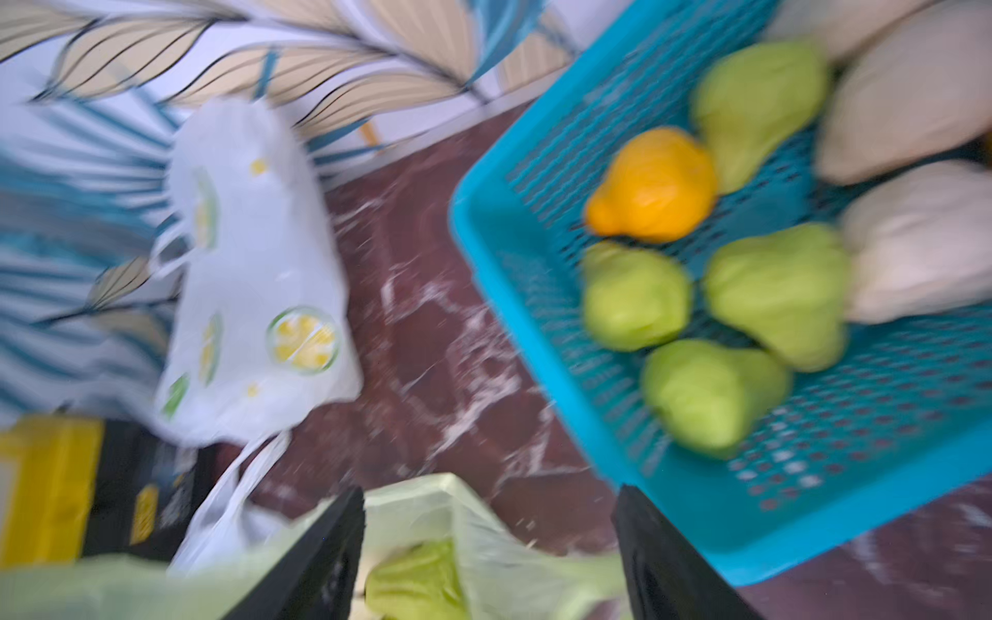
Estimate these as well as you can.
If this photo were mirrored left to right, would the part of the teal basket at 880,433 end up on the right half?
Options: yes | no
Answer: no
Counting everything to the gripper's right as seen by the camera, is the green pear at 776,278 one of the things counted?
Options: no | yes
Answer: yes
